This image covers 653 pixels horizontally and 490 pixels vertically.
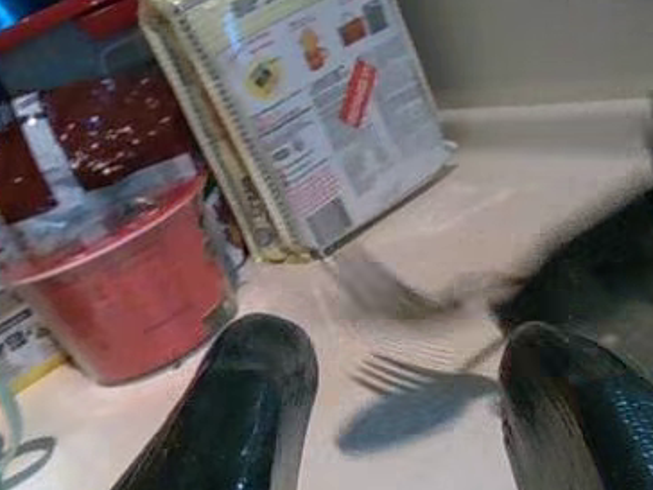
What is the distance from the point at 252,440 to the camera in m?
0.069

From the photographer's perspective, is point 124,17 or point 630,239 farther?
point 124,17

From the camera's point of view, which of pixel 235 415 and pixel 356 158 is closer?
pixel 235 415

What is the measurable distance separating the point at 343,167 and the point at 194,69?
10.7 cm

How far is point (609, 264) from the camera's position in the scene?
21.2 cm

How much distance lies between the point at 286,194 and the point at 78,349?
5.92 inches

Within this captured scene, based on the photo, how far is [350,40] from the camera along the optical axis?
1.503 feet

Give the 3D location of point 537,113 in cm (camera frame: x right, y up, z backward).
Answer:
(13.2, 8.1, -45.7)

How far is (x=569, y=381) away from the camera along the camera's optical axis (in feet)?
0.255

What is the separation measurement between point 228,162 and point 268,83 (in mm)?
65

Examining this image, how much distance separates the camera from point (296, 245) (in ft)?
1.516

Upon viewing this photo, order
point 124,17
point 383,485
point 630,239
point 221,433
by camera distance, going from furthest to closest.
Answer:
point 124,17
point 383,485
point 630,239
point 221,433

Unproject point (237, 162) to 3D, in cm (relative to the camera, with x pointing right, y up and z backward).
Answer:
(-5.6, 5.2, -46.9)

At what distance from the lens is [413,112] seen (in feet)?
1.589

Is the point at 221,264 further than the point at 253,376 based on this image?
Yes

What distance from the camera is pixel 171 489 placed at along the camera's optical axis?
0.064m

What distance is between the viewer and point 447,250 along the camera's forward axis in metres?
0.400

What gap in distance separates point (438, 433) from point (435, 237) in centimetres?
18.5

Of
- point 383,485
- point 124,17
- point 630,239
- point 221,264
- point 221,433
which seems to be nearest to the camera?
point 221,433

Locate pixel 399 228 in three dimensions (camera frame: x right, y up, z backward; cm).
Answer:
(4.6, 1.0, -45.7)

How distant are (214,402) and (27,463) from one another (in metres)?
0.342

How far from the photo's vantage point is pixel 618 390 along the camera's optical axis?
0.074 meters

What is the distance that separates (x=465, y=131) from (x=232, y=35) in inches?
7.14
